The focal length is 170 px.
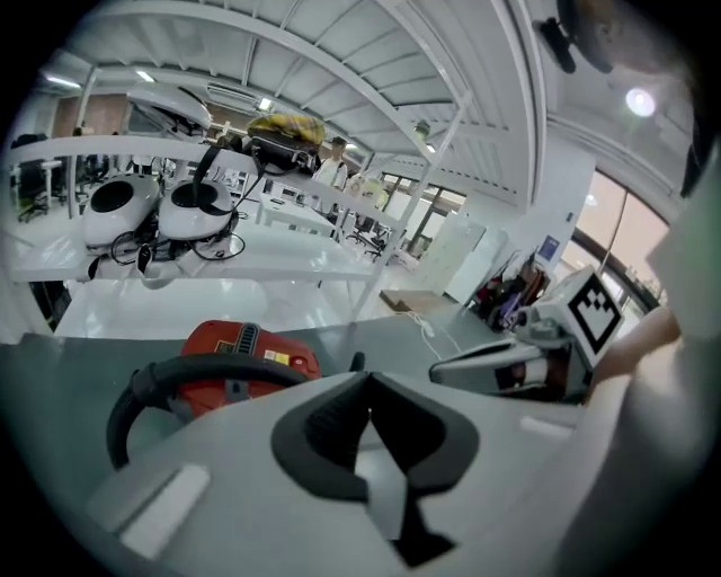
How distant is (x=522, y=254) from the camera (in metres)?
2.572

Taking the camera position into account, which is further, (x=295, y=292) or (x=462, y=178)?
(x=462, y=178)

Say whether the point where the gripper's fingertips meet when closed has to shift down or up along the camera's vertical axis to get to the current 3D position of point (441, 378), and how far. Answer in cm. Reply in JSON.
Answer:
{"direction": "down", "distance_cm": 2.6}

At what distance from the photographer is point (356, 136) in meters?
0.950

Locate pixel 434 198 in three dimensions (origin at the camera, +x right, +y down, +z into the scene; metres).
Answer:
(1.965, -2.556, 4.288)

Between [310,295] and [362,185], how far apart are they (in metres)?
0.959

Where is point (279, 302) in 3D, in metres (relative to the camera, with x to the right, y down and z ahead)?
(-0.626, 0.101, 1.174)

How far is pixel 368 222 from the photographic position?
4869 millimetres

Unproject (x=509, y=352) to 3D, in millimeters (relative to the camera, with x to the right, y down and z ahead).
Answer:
(129, 56, 119)

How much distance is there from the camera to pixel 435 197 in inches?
168.05

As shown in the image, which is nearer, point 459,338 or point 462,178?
point 459,338

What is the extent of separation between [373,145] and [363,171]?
227 mm

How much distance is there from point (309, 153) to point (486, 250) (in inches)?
148.24

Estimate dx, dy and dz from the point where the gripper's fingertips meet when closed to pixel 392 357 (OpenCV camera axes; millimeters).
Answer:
(173, 396, 945)

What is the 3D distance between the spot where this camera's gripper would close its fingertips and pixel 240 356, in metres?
0.202

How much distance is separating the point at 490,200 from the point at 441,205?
135.1 centimetres

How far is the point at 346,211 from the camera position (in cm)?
133.1

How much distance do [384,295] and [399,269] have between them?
192.4 cm

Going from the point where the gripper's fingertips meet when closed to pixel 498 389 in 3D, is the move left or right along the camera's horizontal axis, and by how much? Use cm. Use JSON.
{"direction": "right", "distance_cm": 10.6}

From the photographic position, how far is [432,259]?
3.804 m

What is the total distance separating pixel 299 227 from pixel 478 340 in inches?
97.54

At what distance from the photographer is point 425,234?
4.458 metres

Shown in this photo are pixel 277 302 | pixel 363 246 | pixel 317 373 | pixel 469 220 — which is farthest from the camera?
pixel 363 246

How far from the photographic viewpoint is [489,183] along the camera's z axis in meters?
3.080

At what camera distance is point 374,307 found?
2099 millimetres

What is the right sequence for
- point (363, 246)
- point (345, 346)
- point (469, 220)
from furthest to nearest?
point (363, 246), point (469, 220), point (345, 346)
